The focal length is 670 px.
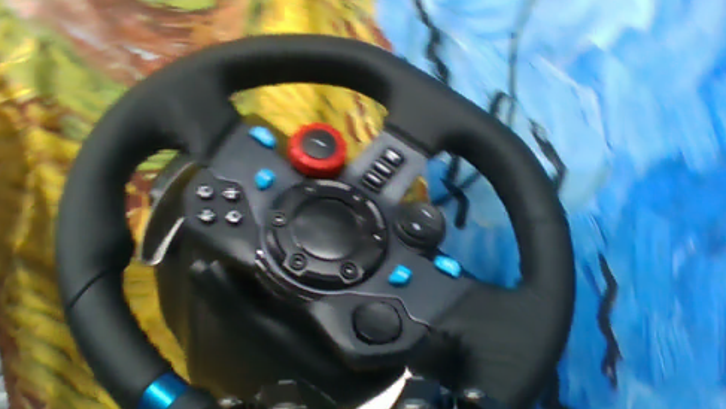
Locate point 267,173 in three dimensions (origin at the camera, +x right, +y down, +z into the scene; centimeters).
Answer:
(-5.3, -1.7, 37.2)

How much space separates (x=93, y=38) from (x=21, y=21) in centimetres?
7.7

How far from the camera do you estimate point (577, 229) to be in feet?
1.563

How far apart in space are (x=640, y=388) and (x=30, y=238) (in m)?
0.507

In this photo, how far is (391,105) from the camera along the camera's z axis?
0.411m

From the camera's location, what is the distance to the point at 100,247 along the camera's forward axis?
1.047 feet

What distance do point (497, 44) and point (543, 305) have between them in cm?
21.9

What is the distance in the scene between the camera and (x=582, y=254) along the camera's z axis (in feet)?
1.565

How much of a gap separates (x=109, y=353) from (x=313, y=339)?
108mm

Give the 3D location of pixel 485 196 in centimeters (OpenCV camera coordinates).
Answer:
(9.0, -0.6, 49.6)

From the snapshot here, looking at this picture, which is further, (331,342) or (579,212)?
(579,212)

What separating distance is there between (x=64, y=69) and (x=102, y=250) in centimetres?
34.2

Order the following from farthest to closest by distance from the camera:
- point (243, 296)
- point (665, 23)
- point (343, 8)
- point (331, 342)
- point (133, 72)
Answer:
point (133, 72) > point (343, 8) > point (665, 23) > point (243, 296) > point (331, 342)

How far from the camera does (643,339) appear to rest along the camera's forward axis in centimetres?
46.8

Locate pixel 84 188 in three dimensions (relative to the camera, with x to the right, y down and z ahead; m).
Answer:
(-0.137, -0.008, 0.331)

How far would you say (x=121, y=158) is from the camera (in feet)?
1.144

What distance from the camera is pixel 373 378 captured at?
1.154 feet

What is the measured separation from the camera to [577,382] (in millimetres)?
483

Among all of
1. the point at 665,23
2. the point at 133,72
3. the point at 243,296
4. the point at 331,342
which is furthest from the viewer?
the point at 133,72

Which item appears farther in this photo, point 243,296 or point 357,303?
point 243,296

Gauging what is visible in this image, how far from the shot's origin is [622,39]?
1.510ft

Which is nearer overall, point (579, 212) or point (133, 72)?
point (579, 212)

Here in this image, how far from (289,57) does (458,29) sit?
0.479ft
